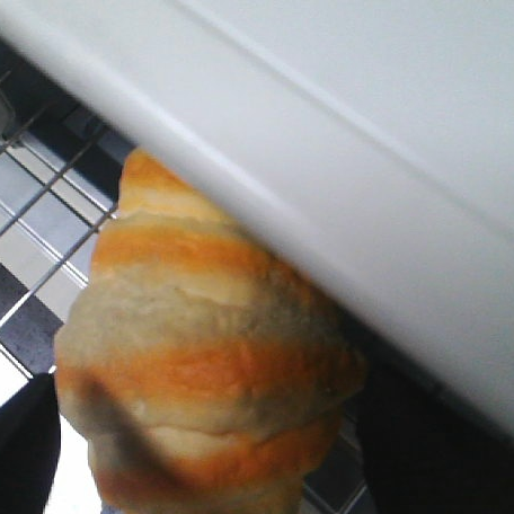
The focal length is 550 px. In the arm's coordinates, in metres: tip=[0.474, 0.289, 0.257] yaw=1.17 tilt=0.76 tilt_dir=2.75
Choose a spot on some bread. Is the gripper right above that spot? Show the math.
Bread: at (206, 372)
Spot straight below the gripper: (218, 408)
Gap right in the image ≈ -0.002 m
Gap up in the image ≈ 0.007 m
Image right, in the arm's axes = (cos(yaw), sin(yaw)) = (cos(1.17), sin(1.17)) = (0.390, 0.921)
Image up, in the arm's axes = (-sin(yaw), cos(yaw)) = (-0.921, 0.390)
Move = gap right × image right + gap up × image up = -0.002 × (0.390, 0.921) + 0.007 × (-0.921, 0.390) = (-0.007, 0.001) m
Goal = tip + move = (0.474, 0.289) + (-0.007, 0.001) = (0.467, 0.290) m
Length of the move = √((-0.007)² + 0.001²) = 0.007 m
Lined up (within 0.02 m)? 0.007 < 0.02, so yes
